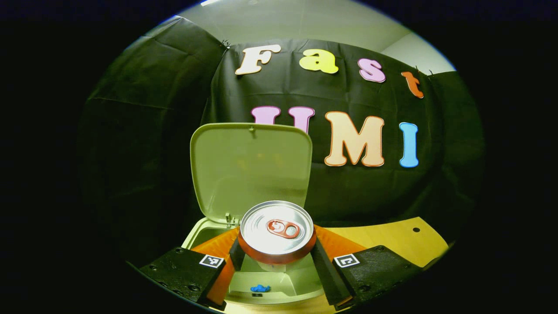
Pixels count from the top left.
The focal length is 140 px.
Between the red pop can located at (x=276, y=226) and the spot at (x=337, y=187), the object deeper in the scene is the spot at (x=337, y=187).
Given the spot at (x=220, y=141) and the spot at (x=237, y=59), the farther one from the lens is the spot at (x=237, y=59).
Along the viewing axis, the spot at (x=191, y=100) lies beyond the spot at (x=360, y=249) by 0.50 m.
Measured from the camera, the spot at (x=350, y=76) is 0.57 m away.
